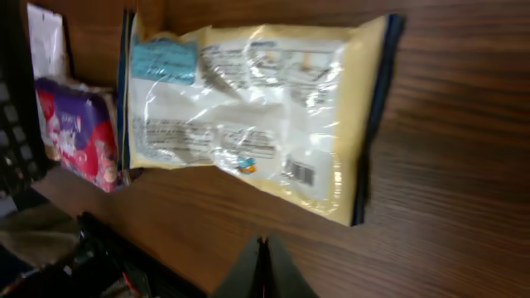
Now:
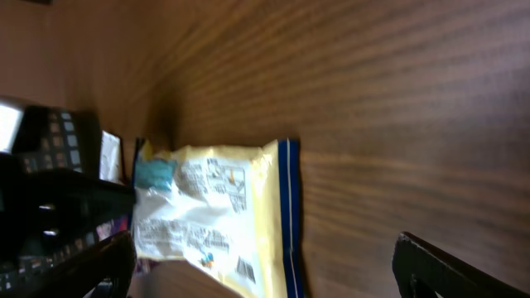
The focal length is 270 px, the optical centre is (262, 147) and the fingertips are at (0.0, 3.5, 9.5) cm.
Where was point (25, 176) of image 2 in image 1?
out of view
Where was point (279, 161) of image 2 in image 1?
[383, 44]
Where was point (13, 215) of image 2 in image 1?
out of view
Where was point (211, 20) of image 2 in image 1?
out of view
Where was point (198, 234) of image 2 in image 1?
[235, 137]
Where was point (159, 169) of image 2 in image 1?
[173, 53]
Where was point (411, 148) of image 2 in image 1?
out of view
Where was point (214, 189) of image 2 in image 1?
[259, 82]
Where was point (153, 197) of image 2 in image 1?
[165, 91]
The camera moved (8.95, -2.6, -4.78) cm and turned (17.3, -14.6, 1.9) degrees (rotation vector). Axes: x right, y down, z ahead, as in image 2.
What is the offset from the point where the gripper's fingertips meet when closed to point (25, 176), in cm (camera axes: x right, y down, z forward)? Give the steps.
Match in image 1: out of view, so can't triangulate
Depth ≈ 20.5 cm
Right of the camera ≈ -18.3 cm
Down from the camera ≈ 2.2 cm
From the fingertips = (right, down, depth) - fingertips = (-18.3, 2.2, 20.5) - (0.0, 3.5, 9.5) = (-18.3, -1.3, 11.0) cm
Between the fingers? no
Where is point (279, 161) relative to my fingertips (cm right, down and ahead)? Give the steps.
Match in image 1: (383, 44)
Lens distortion: small
Without the rotation = (383, 44) rotated by (-17.3, 14.6, -1.9) degrees = (462, 116)
Shift in x = 462 - 279 = 183 px
Pixels from centre = 462 - 262 = 200 px
Depth = (focal length × move right - pixels from centre × move ahead) / shift = (270 × 8.95 - 200 × (-4.78)) / 183 = (2416.5 - (-956)) / 183 = 3372.5 / 183 = 18.4 cm
Right of the camera = (x - centre x) × depth / focal length = (279 - 262) × 18.4 / 270 = 1.2 cm
Down from the camera = (y - centre y) × depth / focal length = (161 - 147) × 18.4 / 270 = 1.0 cm
From the fingertips = (right, down, depth) - fingertips = (1.2, 1.0, 18.4) - (0.0, 3.5, 9.5) = (1.2, -2.5, 8.9) cm
Between the fingers? no
